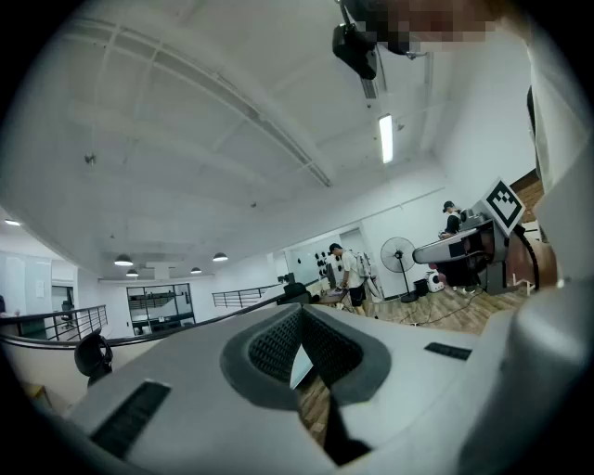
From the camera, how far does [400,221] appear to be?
118.22 inches

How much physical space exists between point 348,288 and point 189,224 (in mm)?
5037

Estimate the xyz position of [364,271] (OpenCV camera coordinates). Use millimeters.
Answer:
(1115, 630, 2277)

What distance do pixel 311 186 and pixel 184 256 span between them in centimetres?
673.9

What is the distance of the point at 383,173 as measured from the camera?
10.570 feet

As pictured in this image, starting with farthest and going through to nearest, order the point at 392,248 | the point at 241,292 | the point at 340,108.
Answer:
1. the point at 241,292
2. the point at 392,248
3. the point at 340,108

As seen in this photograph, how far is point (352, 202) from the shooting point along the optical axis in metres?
3.590

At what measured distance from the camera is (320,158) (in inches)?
112.02

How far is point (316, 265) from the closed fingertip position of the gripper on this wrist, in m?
6.086

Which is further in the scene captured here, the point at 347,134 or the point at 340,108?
the point at 347,134

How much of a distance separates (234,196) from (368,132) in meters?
3.602

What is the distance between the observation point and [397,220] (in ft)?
9.956

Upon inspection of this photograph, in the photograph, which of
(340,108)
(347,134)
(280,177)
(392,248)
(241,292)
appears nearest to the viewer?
(340,108)

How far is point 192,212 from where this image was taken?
3.547m

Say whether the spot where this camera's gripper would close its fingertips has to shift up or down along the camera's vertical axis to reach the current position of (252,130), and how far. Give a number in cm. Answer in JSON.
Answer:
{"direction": "up", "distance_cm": 181.9}

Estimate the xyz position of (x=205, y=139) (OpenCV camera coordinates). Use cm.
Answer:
(-160.0, -162.4, 183.8)

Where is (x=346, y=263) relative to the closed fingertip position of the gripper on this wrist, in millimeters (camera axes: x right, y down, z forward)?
(812, 454, 2269)

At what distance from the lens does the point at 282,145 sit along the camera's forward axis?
220.9cm

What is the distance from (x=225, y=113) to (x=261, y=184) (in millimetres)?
1969

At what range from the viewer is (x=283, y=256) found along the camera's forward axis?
6.401 meters

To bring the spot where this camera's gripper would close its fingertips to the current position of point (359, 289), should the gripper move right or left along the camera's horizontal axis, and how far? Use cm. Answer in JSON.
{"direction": "right", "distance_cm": 98.9}

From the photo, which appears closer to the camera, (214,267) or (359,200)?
(359,200)

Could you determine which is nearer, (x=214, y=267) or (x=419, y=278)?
(x=419, y=278)

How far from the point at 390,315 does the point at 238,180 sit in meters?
4.357

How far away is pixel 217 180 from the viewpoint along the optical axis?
111.82 inches

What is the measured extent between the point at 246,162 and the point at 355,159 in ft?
8.533

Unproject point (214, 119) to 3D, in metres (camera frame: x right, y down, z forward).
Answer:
(-1.291, -1.763, 1.568)
